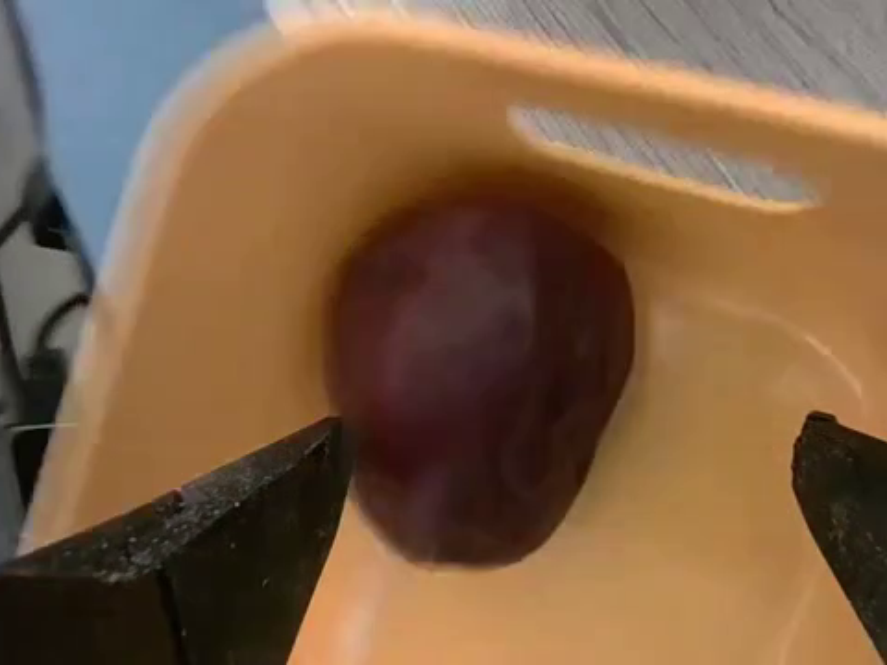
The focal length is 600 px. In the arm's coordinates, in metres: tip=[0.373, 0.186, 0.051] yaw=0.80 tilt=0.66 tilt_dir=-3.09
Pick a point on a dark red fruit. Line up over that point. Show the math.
Dark red fruit: at (479, 396)
Spot straight below the gripper: (616, 427)
Error right in the image ≈ -0.015 m
Error up in the image ≈ 0.007 m
Image right, in the arm's axes = (cos(yaw), sin(yaw)) = (cos(0.80), sin(0.80)) = (0.697, 0.717)
Image up, in the arm's axes = (-sin(yaw), cos(yaw)) = (-0.717, 0.697)
Move = error right * image right + error up * image up = -0.015 * (0.697, 0.717) + 0.007 * (-0.717, 0.697) = (-0.015, -0.006) m
New position = tip + move = (0.373, 0.186) + (-0.015, -0.006) = (0.358, 0.180) m
Length of the move = sqrt((-0.015)^2 + (-0.006)^2) = 0.016 m
Lined up before moving (within 0.02 m)? 0.016 < 0.02, so yes
